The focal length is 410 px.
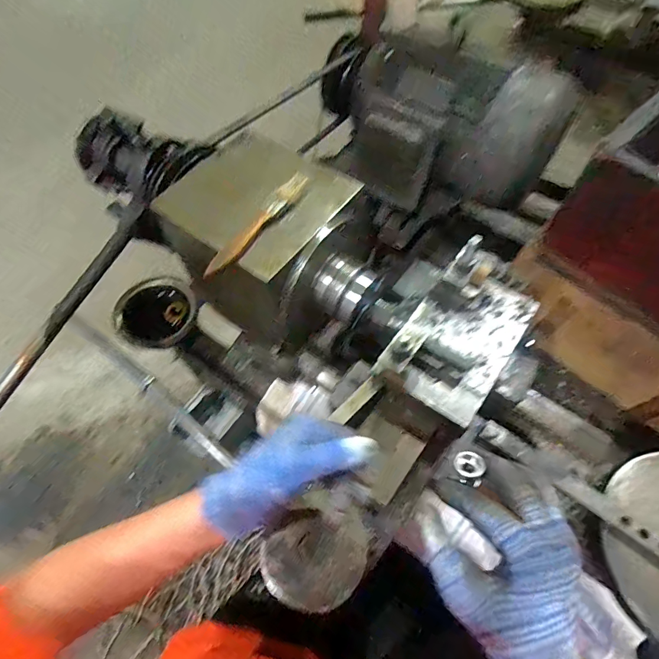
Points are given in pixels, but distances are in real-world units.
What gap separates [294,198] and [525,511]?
345mm

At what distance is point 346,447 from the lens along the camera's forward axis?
310mm

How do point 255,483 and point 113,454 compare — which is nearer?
point 255,483

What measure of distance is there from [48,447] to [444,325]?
4.879ft

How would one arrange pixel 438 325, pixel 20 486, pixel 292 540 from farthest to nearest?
pixel 20 486 → pixel 438 325 → pixel 292 540

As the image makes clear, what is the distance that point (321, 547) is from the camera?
0.385 meters

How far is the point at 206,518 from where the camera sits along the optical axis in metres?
0.293

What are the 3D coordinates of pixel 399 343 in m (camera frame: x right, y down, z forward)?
(0.068, 0.013, 0.392)

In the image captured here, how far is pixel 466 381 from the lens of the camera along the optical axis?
0.430 metres

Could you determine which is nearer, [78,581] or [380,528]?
[78,581]

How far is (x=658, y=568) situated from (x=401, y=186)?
20.96 inches

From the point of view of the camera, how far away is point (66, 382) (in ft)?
4.542

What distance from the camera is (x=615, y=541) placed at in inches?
15.64

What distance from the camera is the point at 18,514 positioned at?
1.285 m

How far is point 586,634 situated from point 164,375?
129.2 centimetres

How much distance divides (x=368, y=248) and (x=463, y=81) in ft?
0.861

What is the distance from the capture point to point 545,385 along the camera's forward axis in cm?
64.4

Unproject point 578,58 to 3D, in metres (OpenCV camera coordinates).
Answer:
(0.585, -0.637, 0.954)

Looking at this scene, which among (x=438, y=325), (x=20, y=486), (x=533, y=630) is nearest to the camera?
(x=533, y=630)

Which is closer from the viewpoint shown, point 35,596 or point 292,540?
point 35,596

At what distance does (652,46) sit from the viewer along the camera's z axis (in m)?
0.830

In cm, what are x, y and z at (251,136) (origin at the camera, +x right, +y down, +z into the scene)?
(-9.6, -23.9, 50.4)

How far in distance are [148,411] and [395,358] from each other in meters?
1.255
